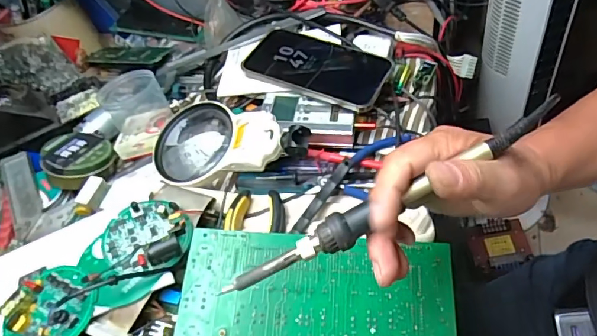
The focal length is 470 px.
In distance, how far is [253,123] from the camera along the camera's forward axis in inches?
18.55

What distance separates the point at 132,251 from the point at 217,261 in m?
0.082

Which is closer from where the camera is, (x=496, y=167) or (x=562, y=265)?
(x=496, y=167)

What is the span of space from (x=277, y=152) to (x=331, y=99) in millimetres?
88

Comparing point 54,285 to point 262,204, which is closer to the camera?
point 54,285

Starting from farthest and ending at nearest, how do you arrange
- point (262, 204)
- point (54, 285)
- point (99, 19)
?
point (99, 19), point (262, 204), point (54, 285)

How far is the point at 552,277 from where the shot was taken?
0.505 m

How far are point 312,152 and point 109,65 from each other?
31.4 cm

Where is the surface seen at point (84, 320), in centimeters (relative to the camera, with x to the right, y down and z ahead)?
(-16.4, 11.9, 39.9)

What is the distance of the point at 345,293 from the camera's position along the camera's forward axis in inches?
15.22

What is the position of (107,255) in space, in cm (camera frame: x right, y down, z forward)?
(-15.7, 7.3, 42.3)

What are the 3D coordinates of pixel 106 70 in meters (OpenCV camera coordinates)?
(-0.247, -0.129, 0.648)

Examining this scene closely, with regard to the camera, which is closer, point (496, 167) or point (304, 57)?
point (496, 167)

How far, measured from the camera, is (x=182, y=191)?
0.465 m

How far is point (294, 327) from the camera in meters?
0.376

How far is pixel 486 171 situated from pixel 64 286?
0.346 metres

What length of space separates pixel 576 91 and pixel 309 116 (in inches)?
43.48

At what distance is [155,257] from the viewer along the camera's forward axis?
410 millimetres

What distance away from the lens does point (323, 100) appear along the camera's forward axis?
503mm

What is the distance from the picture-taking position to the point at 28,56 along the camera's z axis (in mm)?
587

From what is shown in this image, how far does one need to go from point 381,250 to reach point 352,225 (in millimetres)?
23

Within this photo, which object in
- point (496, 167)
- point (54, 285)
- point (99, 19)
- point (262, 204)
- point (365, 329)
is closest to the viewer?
point (496, 167)

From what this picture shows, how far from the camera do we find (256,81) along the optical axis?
53.0 centimetres
